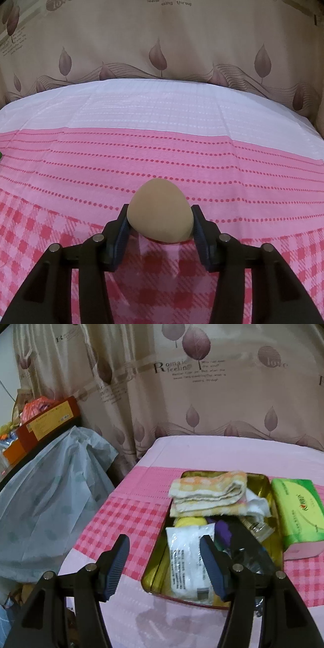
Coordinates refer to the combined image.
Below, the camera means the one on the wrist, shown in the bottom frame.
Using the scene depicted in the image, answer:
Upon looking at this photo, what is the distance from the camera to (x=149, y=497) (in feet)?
1.15

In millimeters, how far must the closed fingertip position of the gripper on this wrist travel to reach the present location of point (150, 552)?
139

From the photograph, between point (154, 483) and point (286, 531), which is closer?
point (286, 531)

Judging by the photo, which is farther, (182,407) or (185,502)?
(182,407)

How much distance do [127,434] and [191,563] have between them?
0.54 meters

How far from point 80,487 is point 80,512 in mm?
123

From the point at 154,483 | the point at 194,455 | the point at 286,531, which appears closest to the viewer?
the point at 286,531

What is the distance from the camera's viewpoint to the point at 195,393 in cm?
44.9

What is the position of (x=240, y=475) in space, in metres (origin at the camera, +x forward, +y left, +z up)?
(0.197, -0.110, 0.015)

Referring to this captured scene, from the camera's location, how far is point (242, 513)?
0.602 ft

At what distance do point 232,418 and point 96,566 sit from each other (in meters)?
0.55

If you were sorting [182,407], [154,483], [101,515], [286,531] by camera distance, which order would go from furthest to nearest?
1. [182,407]
2. [154,483]
3. [101,515]
4. [286,531]

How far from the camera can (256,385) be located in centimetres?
33.8

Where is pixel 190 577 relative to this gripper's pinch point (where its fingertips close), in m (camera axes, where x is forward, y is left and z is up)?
(0.029, -0.032, -0.067)

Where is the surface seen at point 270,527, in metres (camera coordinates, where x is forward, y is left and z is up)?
(0.183, -0.164, -0.061)

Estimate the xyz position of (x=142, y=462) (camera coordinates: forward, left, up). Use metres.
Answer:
(0.485, 0.061, 0.076)

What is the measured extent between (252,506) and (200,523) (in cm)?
8.8

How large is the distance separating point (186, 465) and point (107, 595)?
1.262 feet

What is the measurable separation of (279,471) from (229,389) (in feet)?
0.98

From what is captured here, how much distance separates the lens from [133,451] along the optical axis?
0.63 metres

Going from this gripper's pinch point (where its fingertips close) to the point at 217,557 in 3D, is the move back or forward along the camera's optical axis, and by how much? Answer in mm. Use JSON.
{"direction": "back", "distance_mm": 47}

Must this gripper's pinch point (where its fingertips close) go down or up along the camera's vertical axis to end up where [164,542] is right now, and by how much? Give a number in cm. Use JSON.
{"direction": "down", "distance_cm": 4.8}

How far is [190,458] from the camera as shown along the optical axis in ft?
1.43

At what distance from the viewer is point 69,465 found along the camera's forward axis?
0.65 m

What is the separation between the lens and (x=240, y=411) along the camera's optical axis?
42.4cm

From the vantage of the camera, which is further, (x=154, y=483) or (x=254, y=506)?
(x=154, y=483)

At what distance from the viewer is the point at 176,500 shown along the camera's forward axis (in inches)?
9.10
